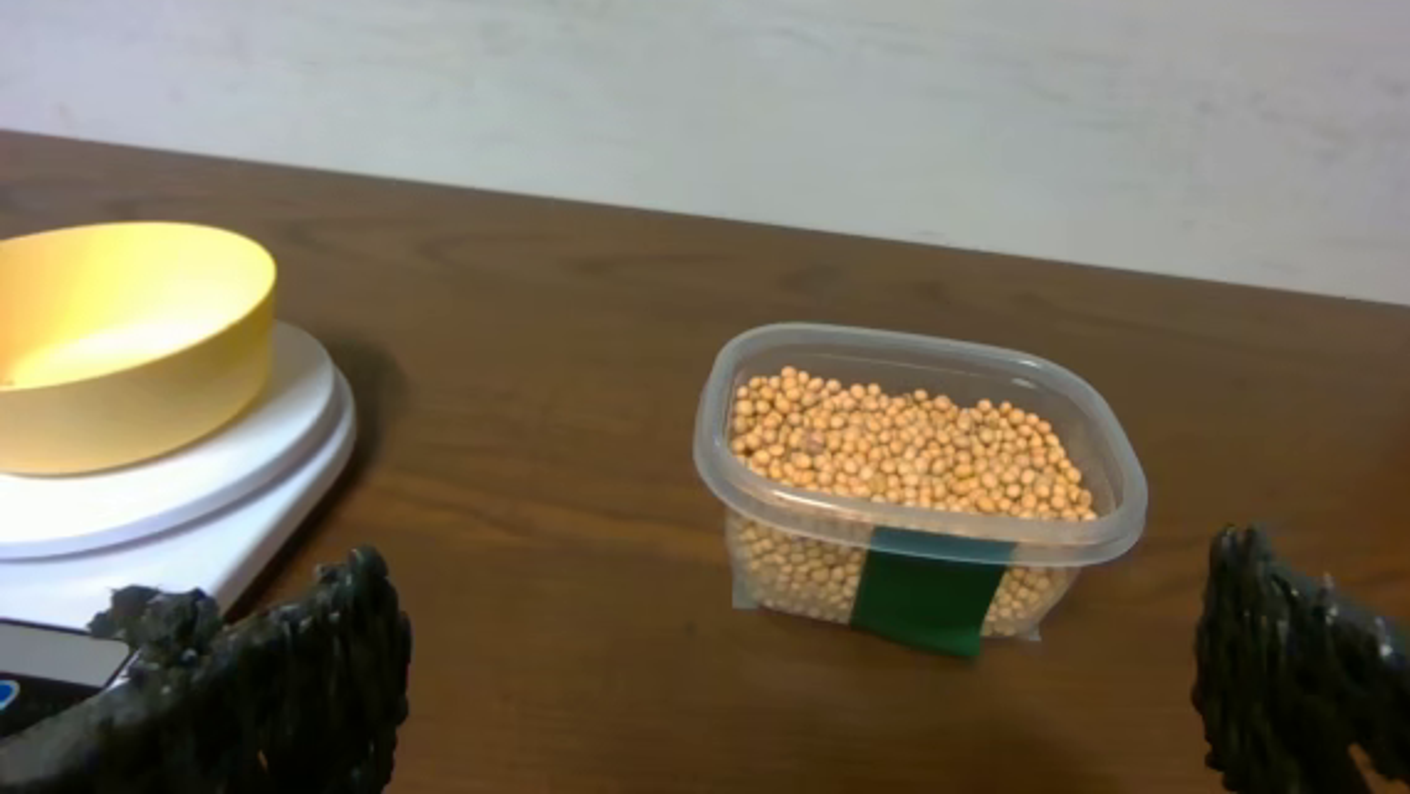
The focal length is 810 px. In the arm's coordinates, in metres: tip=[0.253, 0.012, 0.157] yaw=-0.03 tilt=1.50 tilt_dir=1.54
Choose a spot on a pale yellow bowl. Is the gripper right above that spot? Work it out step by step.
Pale yellow bowl: pixel (112, 330)
Where the gripper would land: below the picture
Offset right in the picture ≈ -0.265 m
Offset up in the picture ≈ 0.215 m
Picture right, in the arm's axes = (cos(yaw), sin(yaw)) = (cos(-0.03), sin(-0.03)) = (1.000, -0.030)
Picture up, in the arm's axes = (-sin(yaw), cos(yaw)) = (0.030, 1.000)
Move = offset right × picture right + offset up × picture up = -0.265 × (1.000, -0.030) + 0.215 × (0.030, 1.000) = (-0.259, 0.223) m
Goal = tip + move = (0.253, 0.012) + (-0.259, 0.223) = (-0.006, 0.235) m
Distance to move = √((-0.259)² + 0.223²) = 0.342 m
Lined up (within 0.02 m)? 0.342 ≥ 0.02, so no
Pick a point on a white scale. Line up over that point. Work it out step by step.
White scale: pixel (171, 498)
Where the gripper would land: below the picture
Offset right in the picture ≈ -0.199 m
Offset up in the picture ≈ 0.144 m
Picture right, in the arm's axes = (cos(yaw), sin(yaw)) = (cos(-0.03), sin(-0.03)) = (1.000, -0.030)
Picture up, in the arm's axes = (-sin(yaw), cos(yaw)) = (0.030, 1.000)
Move = offset right × picture right + offset up × picture up = -0.199 × (1.000, -0.030) + 0.144 × (0.030, 1.000) = (-0.195, 0.150) m
Goal = tip + move = (0.253, 0.012) + (-0.195, 0.150) = (0.058, 0.162) m
Distance to move = √((-0.195)² + 0.150²) = 0.246 m
Already lined up (within 0.02 m)? 0.246 ≥ 0.02, so no
